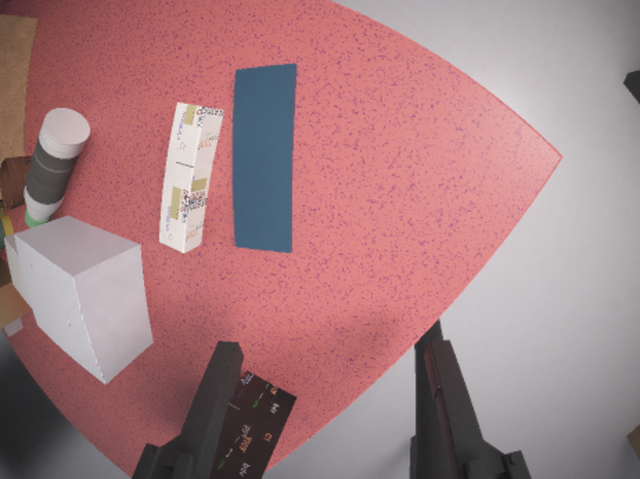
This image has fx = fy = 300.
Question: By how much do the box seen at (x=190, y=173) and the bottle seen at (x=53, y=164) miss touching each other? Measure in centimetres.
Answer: about 10.1cm

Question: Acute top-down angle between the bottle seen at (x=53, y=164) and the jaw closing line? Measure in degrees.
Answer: about 36°

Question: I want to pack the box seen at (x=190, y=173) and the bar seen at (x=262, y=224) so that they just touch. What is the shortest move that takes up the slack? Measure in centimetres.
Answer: about 0.7cm

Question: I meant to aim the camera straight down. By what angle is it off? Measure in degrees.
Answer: about 22°

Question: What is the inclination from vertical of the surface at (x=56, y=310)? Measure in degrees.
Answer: about 90°

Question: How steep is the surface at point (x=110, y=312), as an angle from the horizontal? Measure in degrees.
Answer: about 90°

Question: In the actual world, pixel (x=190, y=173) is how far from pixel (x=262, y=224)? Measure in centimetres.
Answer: about 4.7cm

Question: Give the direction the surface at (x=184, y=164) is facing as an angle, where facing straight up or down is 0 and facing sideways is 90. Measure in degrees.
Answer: about 1°

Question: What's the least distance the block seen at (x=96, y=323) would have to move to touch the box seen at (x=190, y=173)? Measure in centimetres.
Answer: about 4.2cm

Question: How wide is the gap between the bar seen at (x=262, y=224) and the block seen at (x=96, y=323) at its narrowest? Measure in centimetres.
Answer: about 8.7cm

